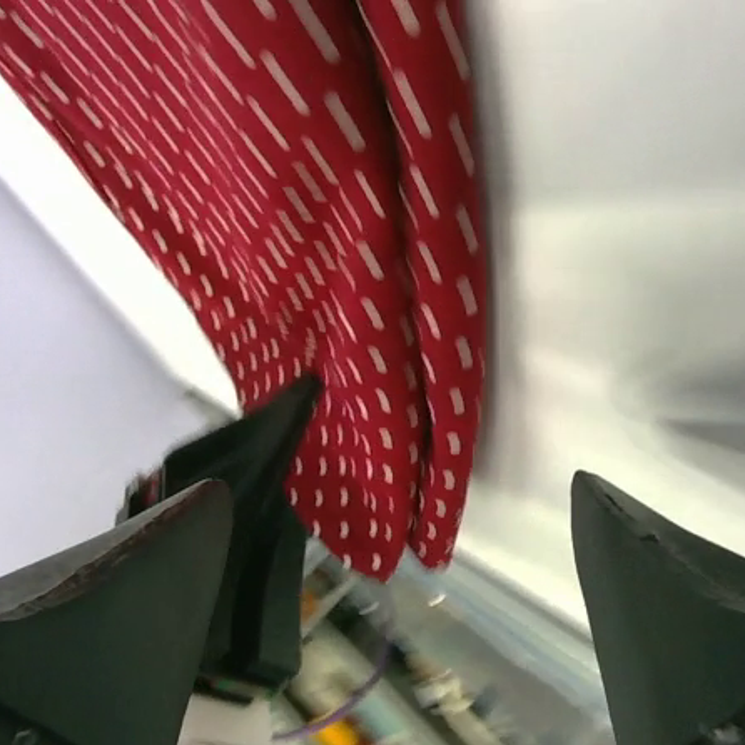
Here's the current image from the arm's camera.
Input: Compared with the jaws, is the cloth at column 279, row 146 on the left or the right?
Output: Left
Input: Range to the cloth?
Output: 15.5 cm
